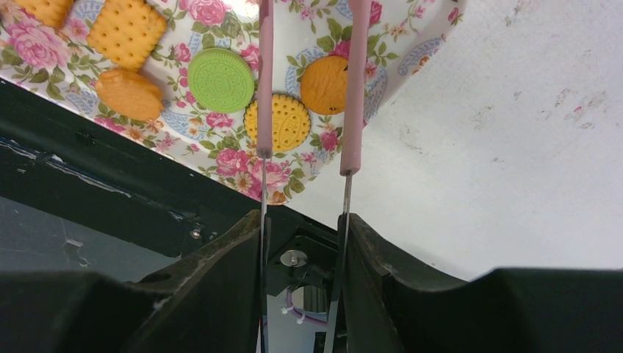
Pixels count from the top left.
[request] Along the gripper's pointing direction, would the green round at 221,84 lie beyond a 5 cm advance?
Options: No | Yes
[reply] Yes
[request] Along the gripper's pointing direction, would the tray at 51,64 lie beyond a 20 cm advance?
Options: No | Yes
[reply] No
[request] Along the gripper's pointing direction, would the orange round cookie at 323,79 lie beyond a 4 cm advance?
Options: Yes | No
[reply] Yes
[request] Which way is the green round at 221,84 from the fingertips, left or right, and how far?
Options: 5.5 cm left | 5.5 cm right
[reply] 5.5 cm left
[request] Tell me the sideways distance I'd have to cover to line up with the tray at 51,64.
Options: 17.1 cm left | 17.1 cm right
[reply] 17.1 cm left
